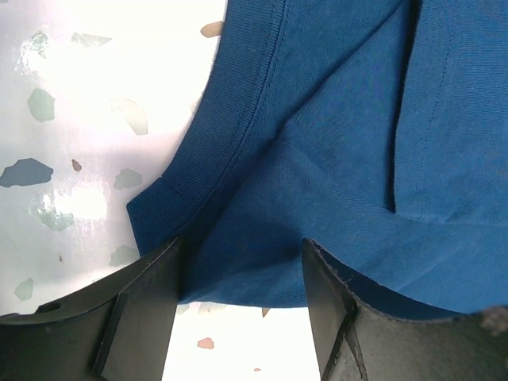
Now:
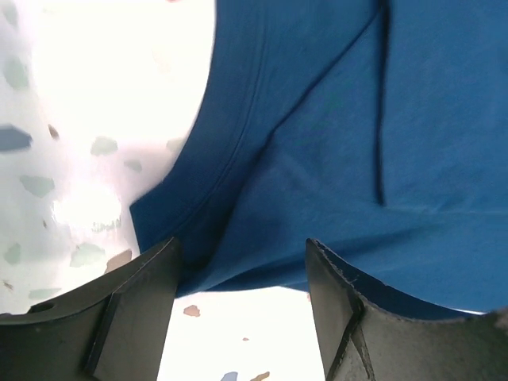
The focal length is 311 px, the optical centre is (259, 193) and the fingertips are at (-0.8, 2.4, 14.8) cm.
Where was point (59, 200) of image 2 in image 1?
[77, 232]
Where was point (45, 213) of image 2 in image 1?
[62, 246]
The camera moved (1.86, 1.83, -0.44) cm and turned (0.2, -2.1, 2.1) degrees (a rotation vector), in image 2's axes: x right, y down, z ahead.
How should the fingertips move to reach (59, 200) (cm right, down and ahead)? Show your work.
In image 1: (77, 232)
Lens distortion: small
Without the rotation = (77, 232) rotated by (-0.2, 2.1, -2.1) degrees = (93, 239)
Parallax in y = 239 − 200 = 39 px
Pixels from centre = 239 − 193 = 46 px
Depth = (focal length × move down − pixels from centre × move ahead) / parallax = (311 × 1.83 − 46 × (-0.44)) / 39 = (569.13 − (-20.24)) / 39 = 589.37 / 39 = 15.1 cm
Right of the camera = (x − centre x) × depth / focal length = (59 − 259) × 15.1 / 311 = -9.7 cm
Down from the camera = (y − centre y) × depth / focal length = (200 − 193) × 15.1 / 311 = 0.3 cm
From the fingertips = (right, down, depth) − fingertips = (-9.7, 0.3, 15.1) − (-0.8, 2.4, 14.8) = (-8.9, -2.1, 0.3) cm
Between the fingers? no
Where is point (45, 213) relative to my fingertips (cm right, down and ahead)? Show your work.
In image 1: (62, 246)
Lens distortion: small
Without the rotation = (62, 246) rotated by (-0.2, 2.1, -2.1) degrees = (80, 253)
Parallax in y = 253 − 213 = 40 px
Pixels from centre = 253 − 193 = 60 px
Depth = (focal length × move down − pixels from centre × move ahead) / parallax = (311 × 1.83 − 60 × (-0.44)) / 40 = (569.13 − (-26.4)) / 40 = 595.53 / 40 = 14.9 cm
Right of the camera ≈ -10.4 cm
Down from the camera ≈ 1.0 cm
From the fingertips = (right, down, depth) − fingertips = (-10.4, 1.0, 14.9) − (-0.8, 2.4, 14.8) = (-9.6, -1.4, 0.1) cm
Between the fingers? no
